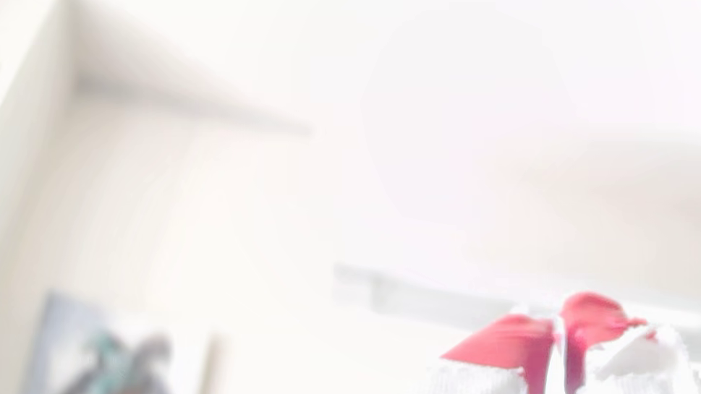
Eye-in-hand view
Give the 3D distance separating point [538, 186] and point [700, 270]. (in feet) Answer in JSON. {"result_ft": 1.5}
How far is point [676, 202] from me, looking through this camera in feet? Answer in JSON. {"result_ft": 7.0}
How far off is point [538, 186] from whoever took this picture in feet? Answer in JSON. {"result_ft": 7.1}
distance camera point [700, 270]
(in feet) Answer in JSON. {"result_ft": 6.7}
How far is point [689, 264] from me, looking through this camera in feet? Answer in JSON. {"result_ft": 6.8}
